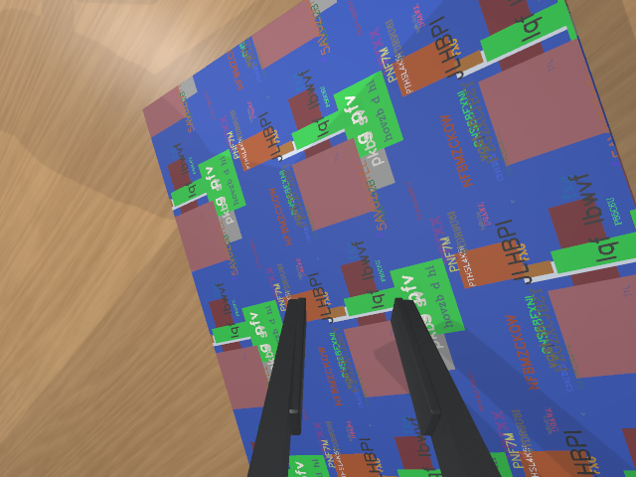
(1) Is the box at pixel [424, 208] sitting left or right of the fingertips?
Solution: Right
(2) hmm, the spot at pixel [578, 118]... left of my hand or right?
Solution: Right
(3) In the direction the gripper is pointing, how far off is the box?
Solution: 2.1 centimetres
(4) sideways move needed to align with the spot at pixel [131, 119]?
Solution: Left 12.7 centimetres
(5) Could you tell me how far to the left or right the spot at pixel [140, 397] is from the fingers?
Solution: Left 13.3 centimetres
